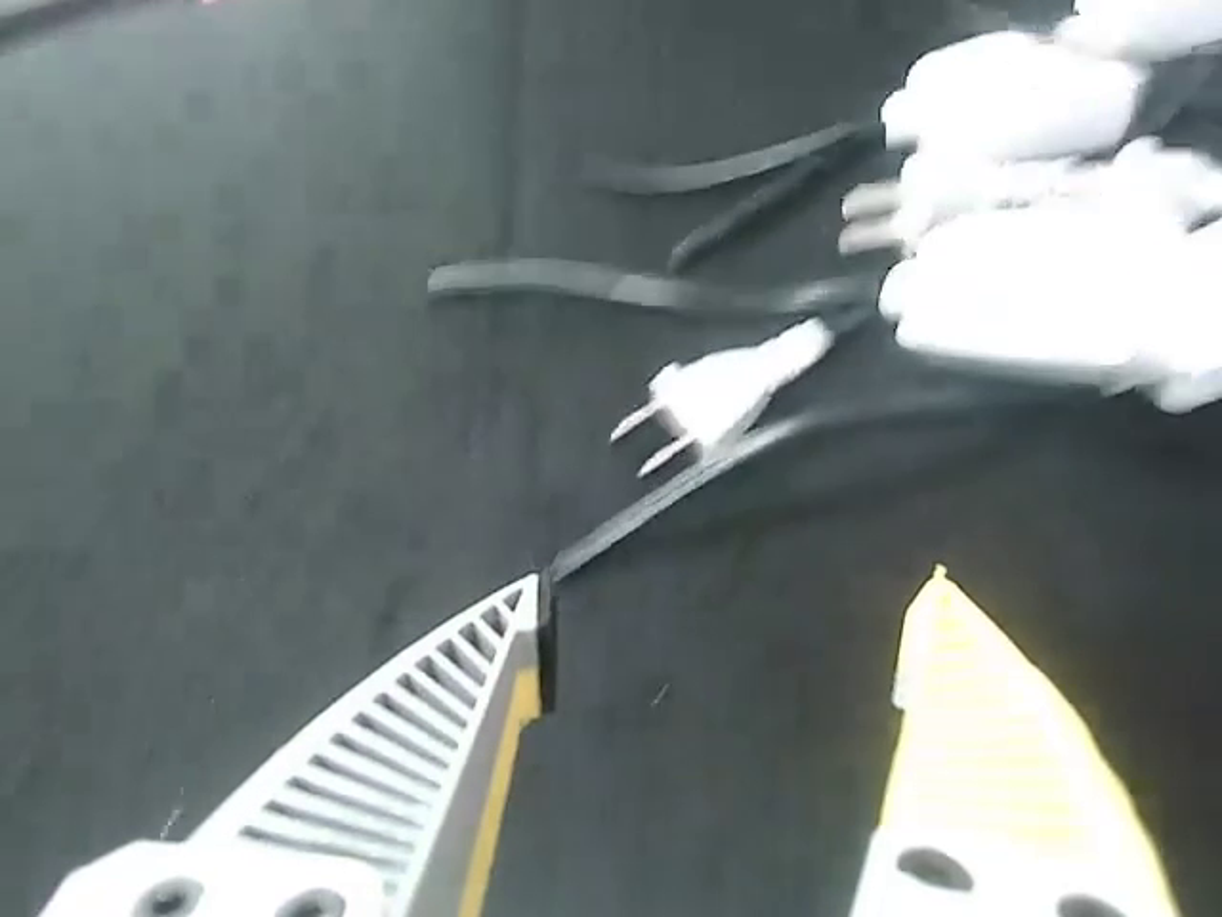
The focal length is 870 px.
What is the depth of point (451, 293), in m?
0.247
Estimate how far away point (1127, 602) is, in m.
0.165
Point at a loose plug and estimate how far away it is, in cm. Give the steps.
Position in the image: (716, 392)
Edges: (705, 356), (749, 427)
Apparent size = sqrt((749 - 705)^2 + (427 - 356)^2) = 84 px
Physical size ≈ 2.0 cm
Depth = focal length * physical size / apparent size = 870 * 2.0 / 84 = 20.7 cm
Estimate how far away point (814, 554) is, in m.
0.183
